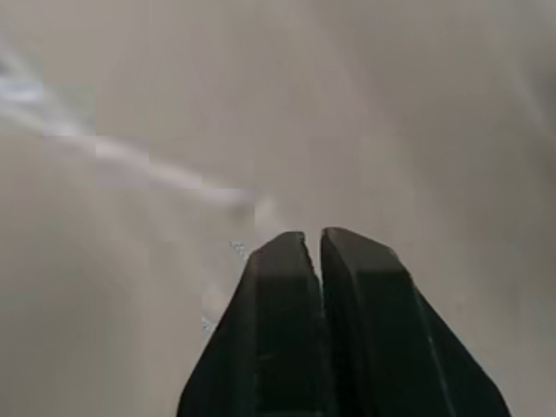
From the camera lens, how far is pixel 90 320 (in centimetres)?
15.7

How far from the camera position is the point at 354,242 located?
0.292 ft

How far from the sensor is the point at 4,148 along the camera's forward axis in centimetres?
16.7

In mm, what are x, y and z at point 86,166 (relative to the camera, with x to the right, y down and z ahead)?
(-53, -12, 179)

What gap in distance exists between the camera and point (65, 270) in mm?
161

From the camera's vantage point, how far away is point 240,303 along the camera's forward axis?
0.253 feet

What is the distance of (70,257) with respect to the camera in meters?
0.163

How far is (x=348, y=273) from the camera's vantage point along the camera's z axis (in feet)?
0.257

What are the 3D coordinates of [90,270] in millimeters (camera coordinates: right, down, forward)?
(-48, 16, 165)

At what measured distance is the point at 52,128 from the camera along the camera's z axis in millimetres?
179

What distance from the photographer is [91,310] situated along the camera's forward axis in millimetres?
159
